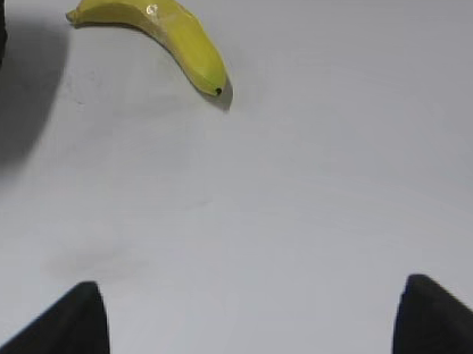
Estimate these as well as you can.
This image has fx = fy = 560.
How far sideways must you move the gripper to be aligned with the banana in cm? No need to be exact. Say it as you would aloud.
left seven centimetres
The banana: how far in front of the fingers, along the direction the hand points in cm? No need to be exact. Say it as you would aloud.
forty centimetres
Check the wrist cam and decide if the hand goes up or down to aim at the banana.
up
